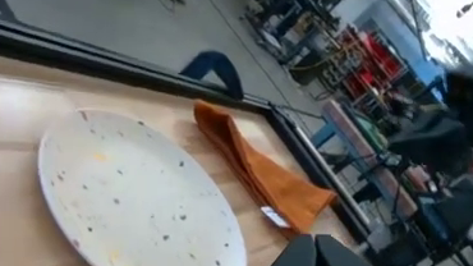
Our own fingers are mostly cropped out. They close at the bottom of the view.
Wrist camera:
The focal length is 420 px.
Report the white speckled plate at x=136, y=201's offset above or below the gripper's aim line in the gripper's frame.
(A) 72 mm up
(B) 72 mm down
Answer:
(B) 72 mm down
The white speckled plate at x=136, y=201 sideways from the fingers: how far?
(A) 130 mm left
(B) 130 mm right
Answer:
(A) 130 mm left
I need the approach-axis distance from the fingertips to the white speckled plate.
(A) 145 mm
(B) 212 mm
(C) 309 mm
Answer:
(B) 212 mm
